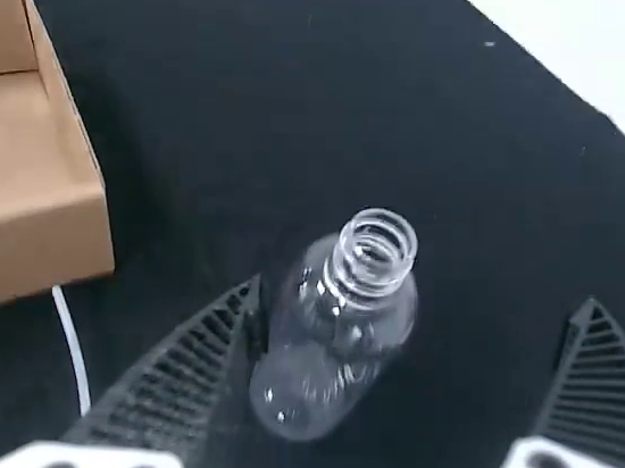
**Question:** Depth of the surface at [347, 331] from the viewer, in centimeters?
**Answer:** 13.7 cm

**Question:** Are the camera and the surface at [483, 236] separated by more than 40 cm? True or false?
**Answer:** false

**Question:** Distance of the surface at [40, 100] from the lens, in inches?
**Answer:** 10.3 in

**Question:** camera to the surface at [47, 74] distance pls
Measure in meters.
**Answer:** 0.244 m

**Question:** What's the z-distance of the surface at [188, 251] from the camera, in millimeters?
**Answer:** 234 mm

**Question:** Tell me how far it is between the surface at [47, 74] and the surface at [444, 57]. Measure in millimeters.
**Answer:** 255 mm

